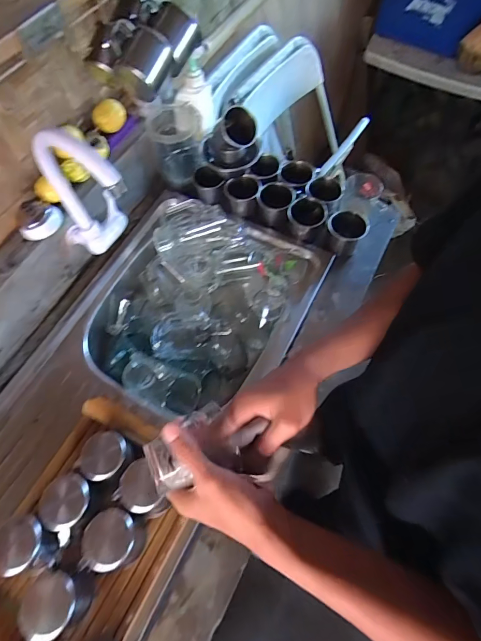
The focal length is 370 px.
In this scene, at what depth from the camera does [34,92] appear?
0.594 metres

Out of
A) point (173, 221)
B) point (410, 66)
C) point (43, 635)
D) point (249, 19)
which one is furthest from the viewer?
point (410, 66)

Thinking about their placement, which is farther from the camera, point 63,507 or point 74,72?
point 74,72

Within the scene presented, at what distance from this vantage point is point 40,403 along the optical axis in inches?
25.01

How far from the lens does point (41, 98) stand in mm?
608

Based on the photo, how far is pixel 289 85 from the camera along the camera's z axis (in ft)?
3.461

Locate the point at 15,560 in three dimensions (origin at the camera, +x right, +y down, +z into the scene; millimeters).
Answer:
(-281, 298, 472)

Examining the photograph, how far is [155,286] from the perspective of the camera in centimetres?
77.6

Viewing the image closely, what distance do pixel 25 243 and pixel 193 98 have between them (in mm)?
417

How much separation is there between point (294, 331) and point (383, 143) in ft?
5.668

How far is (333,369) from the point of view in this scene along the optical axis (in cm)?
42.8

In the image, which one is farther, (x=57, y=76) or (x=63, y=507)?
(x=57, y=76)

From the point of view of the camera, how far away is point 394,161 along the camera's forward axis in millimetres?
1998

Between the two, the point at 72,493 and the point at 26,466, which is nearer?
the point at 72,493

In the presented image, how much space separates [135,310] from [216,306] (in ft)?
0.558

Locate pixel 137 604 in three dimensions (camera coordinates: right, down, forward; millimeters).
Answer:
(-142, 389, 527)

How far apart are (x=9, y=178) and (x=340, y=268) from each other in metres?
0.621

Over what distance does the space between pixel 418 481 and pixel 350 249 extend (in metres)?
0.485

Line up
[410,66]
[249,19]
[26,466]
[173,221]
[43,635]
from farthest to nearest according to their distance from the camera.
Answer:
[410,66]
[249,19]
[173,221]
[26,466]
[43,635]

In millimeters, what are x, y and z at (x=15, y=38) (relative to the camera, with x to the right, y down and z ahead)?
(-237, -298, 374)

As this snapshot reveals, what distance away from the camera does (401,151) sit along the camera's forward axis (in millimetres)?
1984

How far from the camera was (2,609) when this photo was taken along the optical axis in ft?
1.653

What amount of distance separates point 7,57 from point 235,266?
1.535 feet
